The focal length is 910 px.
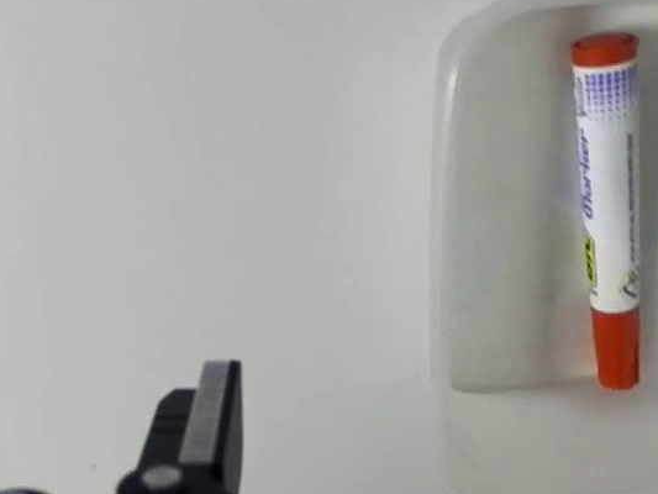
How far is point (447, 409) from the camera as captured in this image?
34.6 centimetres

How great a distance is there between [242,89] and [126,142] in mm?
40

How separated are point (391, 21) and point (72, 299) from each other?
139mm

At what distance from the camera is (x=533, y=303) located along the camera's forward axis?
0.34m

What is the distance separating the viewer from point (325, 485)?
34.9 centimetres

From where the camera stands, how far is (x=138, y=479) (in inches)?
4.50

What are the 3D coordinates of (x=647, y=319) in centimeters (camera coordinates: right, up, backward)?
(12.2, -2.8, -34.7)

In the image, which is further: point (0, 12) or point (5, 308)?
point (5, 308)

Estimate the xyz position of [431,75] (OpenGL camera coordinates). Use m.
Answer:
(0.033, 0.055, -0.296)

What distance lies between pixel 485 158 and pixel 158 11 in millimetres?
117

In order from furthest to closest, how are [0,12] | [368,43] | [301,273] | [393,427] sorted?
[393,427] → [301,273] → [368,43] → [0,12]

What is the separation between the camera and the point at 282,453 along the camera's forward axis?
33.9 cm

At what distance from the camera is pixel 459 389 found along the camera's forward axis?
0.34 metres

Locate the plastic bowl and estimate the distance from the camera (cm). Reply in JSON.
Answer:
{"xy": [499, 319], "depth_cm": 33.5}

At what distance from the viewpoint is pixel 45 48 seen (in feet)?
0.89

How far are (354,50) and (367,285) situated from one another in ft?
0.27

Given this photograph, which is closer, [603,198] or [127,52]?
[127,52]

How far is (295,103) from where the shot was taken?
0.29m
